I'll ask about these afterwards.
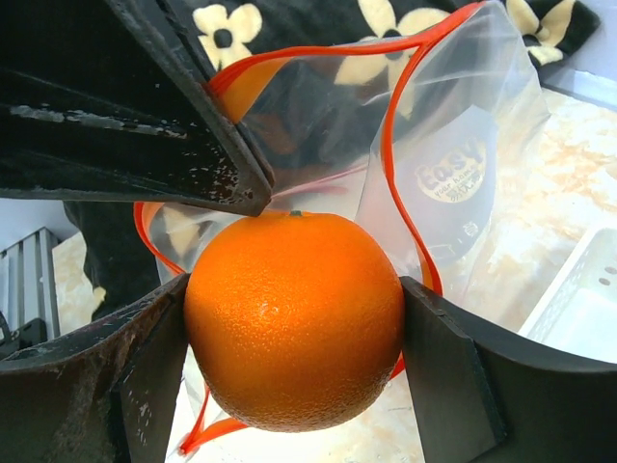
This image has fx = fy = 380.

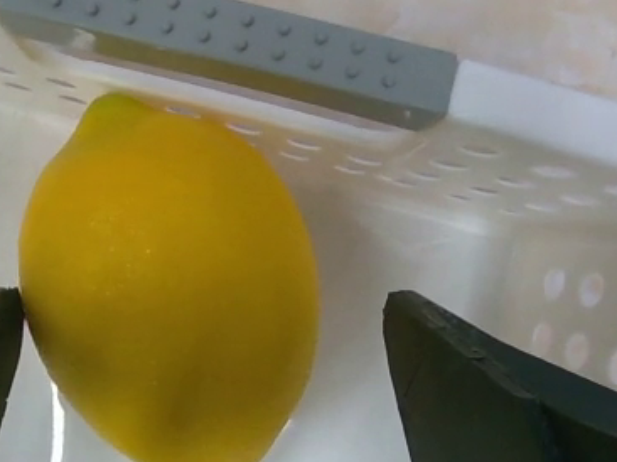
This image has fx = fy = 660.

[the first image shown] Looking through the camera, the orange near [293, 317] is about 0.101 metres away.
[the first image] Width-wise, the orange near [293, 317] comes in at 0.067 metres.
